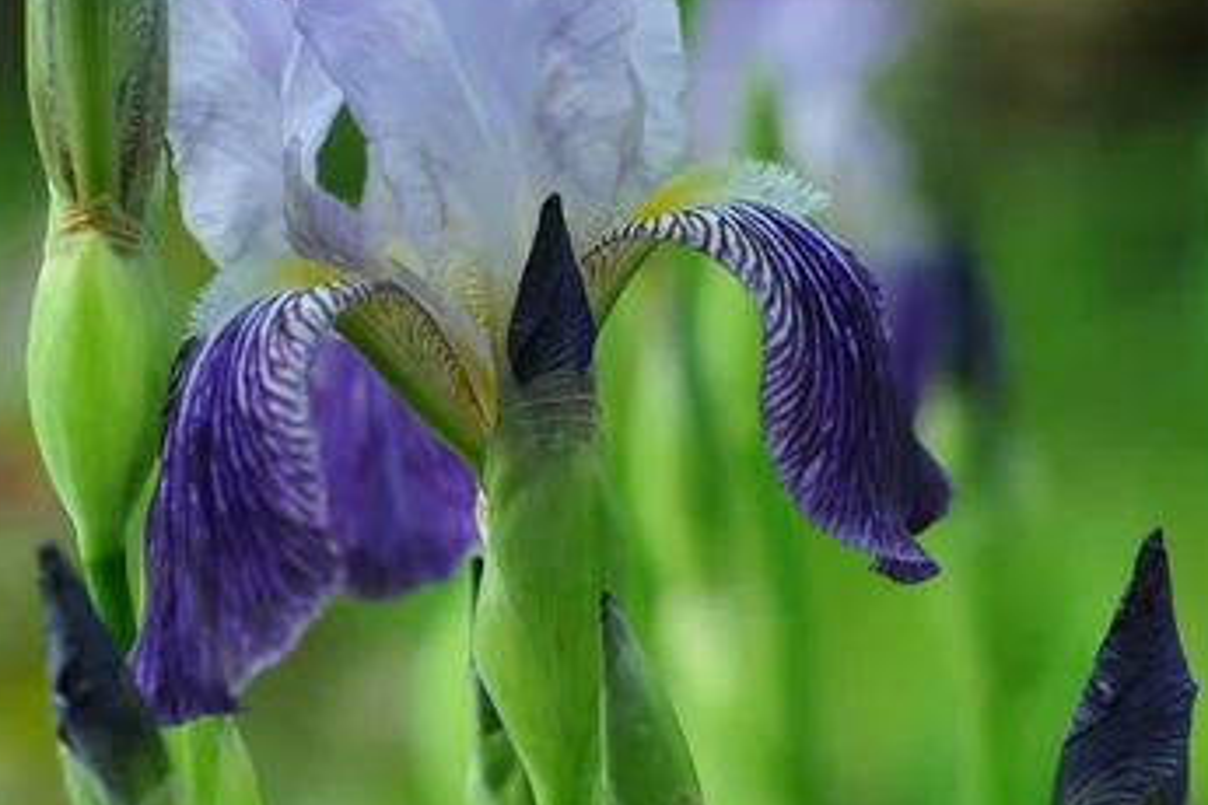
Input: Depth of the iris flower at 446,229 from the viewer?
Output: 41.4 cm
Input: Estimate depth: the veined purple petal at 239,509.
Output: 39.8 cm
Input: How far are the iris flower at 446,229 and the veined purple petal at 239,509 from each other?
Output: 3.7 cm
